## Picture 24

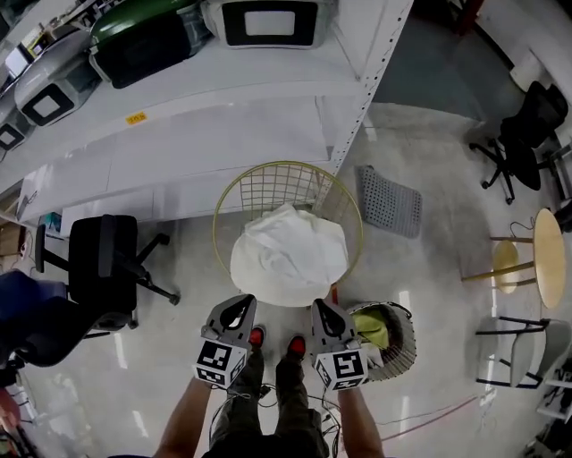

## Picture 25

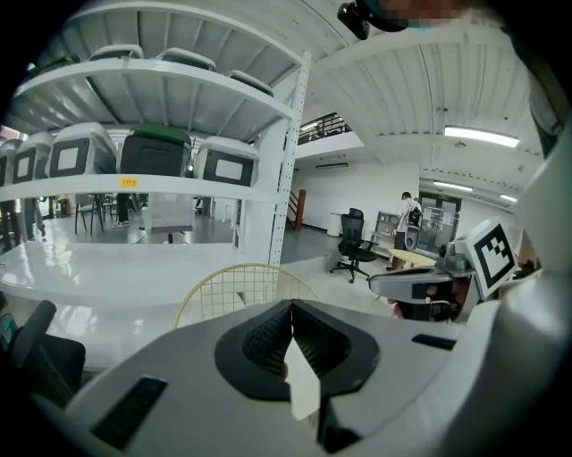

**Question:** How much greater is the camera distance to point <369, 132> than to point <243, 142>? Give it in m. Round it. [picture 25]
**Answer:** approx. 1.6 m

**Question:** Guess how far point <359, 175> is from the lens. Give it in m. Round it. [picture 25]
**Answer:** approx. 3.9 m

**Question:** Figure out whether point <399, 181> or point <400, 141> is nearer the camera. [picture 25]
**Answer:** point <400, 141>

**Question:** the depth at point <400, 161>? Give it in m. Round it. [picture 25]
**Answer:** approx. 3.0 m

